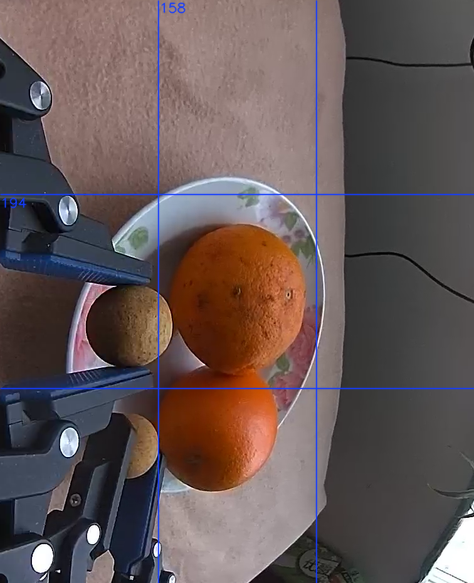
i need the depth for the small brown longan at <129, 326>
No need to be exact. 108 mm
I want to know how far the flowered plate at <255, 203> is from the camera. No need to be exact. 200 mm
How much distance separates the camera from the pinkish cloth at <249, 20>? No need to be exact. 194 mm
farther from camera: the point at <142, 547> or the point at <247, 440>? the point at <247, 440>
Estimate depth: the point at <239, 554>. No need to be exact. 335 mm
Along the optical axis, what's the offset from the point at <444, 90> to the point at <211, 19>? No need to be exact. -141 mm
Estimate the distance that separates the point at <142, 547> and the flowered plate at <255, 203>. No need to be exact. 173 mm
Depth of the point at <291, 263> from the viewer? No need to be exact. 185 mm
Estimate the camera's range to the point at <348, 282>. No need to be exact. 485 mm
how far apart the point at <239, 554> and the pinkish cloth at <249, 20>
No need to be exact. 461 mm
